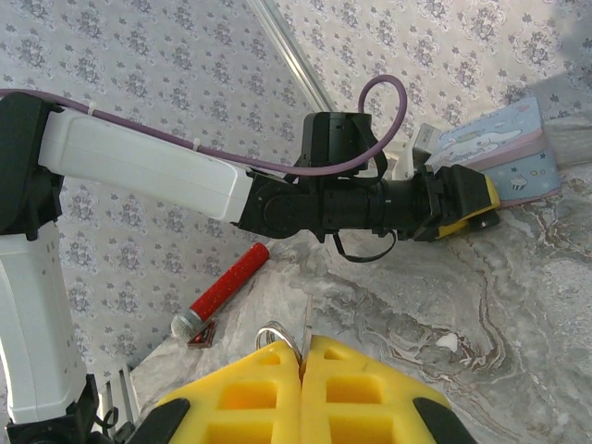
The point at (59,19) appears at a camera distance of 65.6 cm.
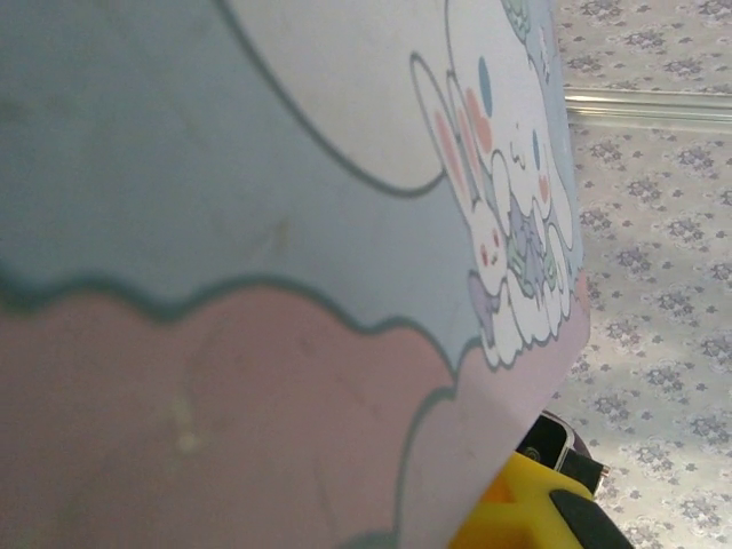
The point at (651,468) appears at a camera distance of 64.3 cm.
